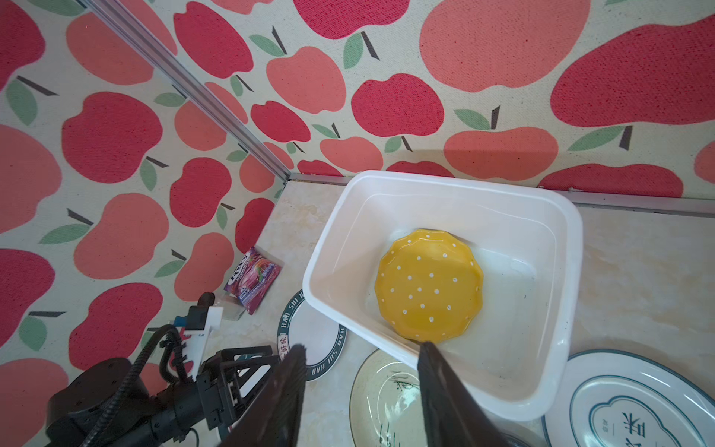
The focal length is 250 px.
depth at the plastic bin at x=520, y=227 = 0.375 m
the yellow plate at x=430, y=276 offset from the jaw tips along pointing direction = 0.304 m
forward distance from the fingertips along the gripper's pointing direction to the thin-rimmed white plate at x=626, y=402 = 0.123 m
pre-approach gripper alignment for the thin-rimmed white plate at x=626, y=402 = 0.335 m to the right, then 0.246 m down
